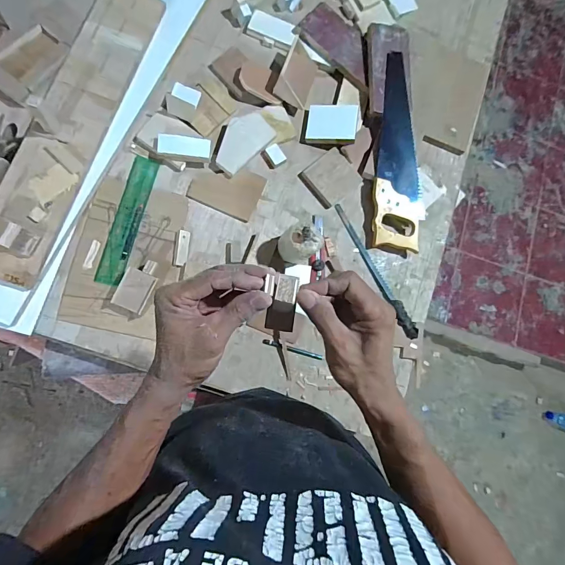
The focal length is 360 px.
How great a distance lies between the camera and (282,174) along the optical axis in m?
0.75

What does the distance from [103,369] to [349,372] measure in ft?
1.94

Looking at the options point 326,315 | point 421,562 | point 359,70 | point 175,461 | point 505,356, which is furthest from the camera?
point 505,356

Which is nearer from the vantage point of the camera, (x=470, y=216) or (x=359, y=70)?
(x=359, y=70)

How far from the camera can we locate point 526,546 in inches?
55.43

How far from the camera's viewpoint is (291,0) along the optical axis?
2.527 ft

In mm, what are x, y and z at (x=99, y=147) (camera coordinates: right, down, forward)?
(-332, -244, 660)

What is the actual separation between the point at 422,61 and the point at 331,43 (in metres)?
0.21

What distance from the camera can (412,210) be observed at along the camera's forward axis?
0.74 m

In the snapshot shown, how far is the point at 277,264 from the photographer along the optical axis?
705 millimetres

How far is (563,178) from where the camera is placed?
4.934 feet

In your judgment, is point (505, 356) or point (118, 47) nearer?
point (118, 47)

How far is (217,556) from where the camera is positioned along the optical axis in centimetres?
20.7

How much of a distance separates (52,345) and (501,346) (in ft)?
4.96

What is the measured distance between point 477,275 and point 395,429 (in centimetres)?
127.7

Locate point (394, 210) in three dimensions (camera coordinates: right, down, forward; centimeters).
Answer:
(22.7, -14.6, 73.3)

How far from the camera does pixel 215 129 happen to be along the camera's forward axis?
731 millimetres

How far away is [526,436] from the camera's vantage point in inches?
57.50

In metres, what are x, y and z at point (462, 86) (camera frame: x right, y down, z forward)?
(0.399, -0.435, 0.803)

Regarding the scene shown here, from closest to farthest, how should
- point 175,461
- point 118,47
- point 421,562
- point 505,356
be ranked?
point 421,562 < point 175,461 < point 118,47 < point 505,356

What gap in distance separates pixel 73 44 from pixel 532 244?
161.1 cm

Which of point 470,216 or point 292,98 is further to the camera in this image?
point 470,216

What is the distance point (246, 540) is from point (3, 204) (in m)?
0.65
